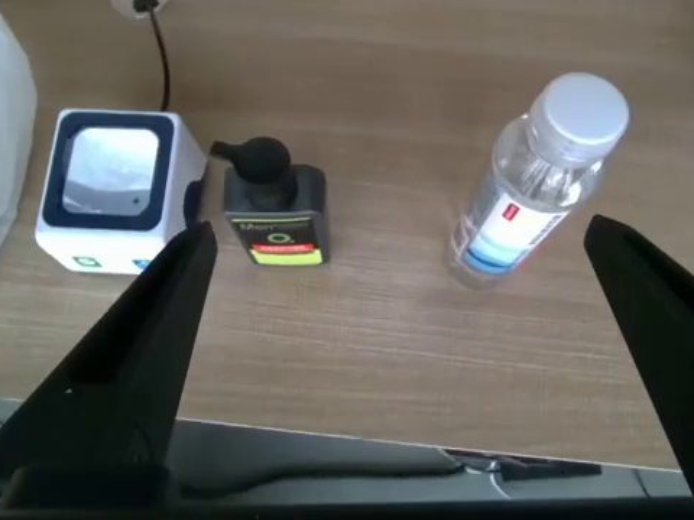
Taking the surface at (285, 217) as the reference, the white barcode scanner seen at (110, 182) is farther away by 5.0 centimeters.
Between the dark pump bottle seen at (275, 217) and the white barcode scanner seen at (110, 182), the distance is 14.0 centimeters.
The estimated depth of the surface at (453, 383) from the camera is 36.2 centimeters.
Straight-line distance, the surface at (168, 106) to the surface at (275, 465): 83.4 centimeters.
